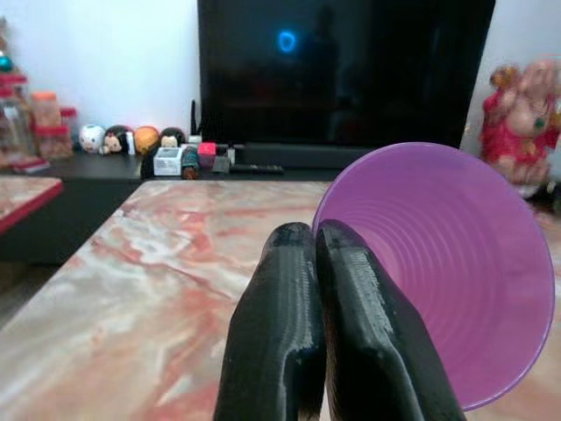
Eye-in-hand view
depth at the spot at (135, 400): 256 millimetres
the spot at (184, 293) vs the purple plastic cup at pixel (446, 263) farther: The spot at (184, 293)
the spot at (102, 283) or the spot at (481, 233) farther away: The spot at (102, 283)
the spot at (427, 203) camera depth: 136 millimetres
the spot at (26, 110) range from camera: 1242 millimetres
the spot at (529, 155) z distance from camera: 1360 millimetres
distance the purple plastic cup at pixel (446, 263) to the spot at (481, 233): 20 millimetres
